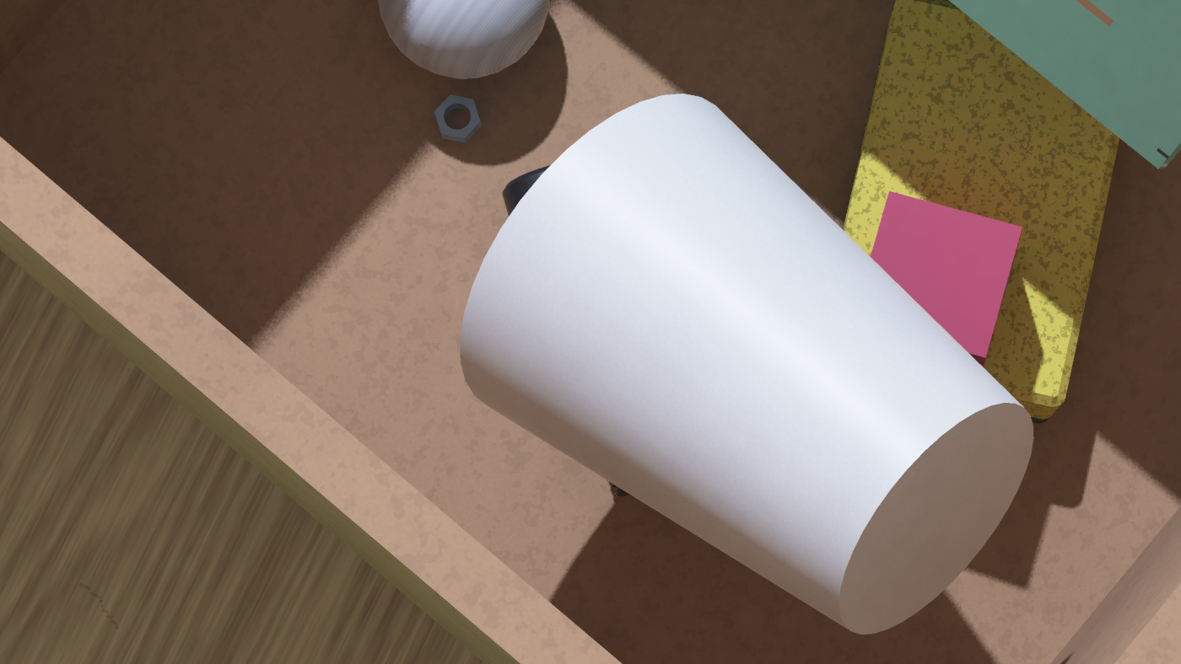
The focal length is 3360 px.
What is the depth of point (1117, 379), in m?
0.778
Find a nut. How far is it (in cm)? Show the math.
Location: (451, 105)
Endpoints: (449, 94), (465, 142)
Span in pixels = √((465 - 449)² + (142 - 94)²) = 51 px
Physical span ≈ 1.2 cm
Depth = focal length × physical span / span in pixels = 3360 × 1.2 / 51 = 79.1 cm
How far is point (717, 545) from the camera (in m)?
0.683
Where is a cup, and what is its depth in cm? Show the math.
Location: (742, 366)
Endpoints: (531, 188), (943, 590)
Span in pixels = √((943 - 531)² + (590 - 188)²) = 576 px
Physical span ≈ 11.8 cm
Depth = focal length × physical span / span in pixels = 3360 × 11.8 / 576 = 68.8 cm
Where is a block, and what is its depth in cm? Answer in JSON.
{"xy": [949, 265], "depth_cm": 72.1}
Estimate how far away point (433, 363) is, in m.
0.780
